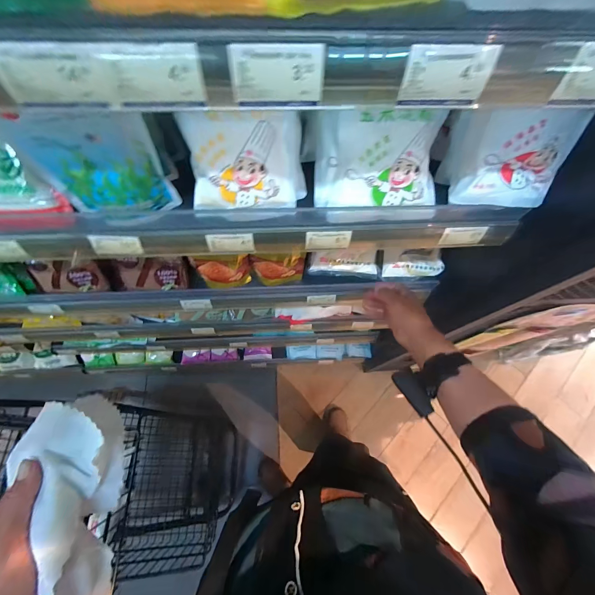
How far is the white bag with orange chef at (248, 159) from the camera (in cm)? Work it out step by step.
Endpoints: (176, 123), (301, 123)
Actual size ≈ 15.5 cm
Apparent size = 301 - 176 = 125 px
Focal length ≈ 280 px
Depth = focal length × actual size / apparent size = 280 × 15.5 / 125 = 34.7 cm
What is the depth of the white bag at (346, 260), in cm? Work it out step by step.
Endpoints: (309, 261), (376, 261)
Actual size ≈ 15.2 cm
Apparent size = 376 - 309 = 67 px
Depth = focal length × actual size / apparent size = 280 × 15.2 / 67 = 63.5 cm
